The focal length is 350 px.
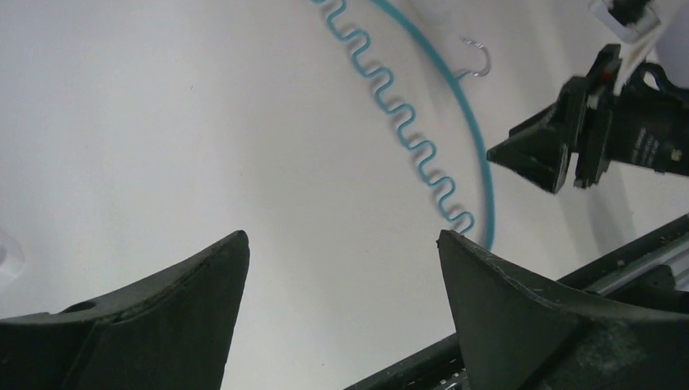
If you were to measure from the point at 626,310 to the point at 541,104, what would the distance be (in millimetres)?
510

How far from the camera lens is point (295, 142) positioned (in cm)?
35.7

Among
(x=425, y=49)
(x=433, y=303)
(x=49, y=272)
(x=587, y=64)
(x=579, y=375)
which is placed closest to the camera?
(x=579, y=375)

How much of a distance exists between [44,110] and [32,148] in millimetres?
32

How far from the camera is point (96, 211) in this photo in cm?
28.8

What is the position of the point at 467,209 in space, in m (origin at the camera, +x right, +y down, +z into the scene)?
(0.150, 0.018, 0.428)

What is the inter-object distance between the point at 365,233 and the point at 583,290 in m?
0.347

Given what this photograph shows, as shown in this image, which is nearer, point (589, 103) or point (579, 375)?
point (579, 375)

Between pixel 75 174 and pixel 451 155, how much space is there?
1.237 feet

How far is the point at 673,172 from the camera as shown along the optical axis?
257mm

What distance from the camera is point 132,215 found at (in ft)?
0.973

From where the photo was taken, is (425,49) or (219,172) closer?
(219,172)

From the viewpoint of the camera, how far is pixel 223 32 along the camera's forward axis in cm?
34.3

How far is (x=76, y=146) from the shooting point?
0.945 feet

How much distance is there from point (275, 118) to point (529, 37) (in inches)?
15.74

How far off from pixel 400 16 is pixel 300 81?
158 millimetres

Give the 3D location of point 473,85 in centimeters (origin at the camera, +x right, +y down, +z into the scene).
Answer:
(16.7, -14.1, 45.4)

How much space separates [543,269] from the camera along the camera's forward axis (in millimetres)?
464

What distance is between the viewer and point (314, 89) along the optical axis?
37.2cm

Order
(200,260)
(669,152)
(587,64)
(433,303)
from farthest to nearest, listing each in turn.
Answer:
1. (587,64)
2. (433,303)
3. (669,152)
4. (200,260)

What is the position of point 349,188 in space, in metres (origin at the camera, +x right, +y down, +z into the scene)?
(0.005, -0.006, 0.373)

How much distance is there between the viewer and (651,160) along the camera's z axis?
259 mm

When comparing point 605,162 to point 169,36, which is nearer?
point 605,162
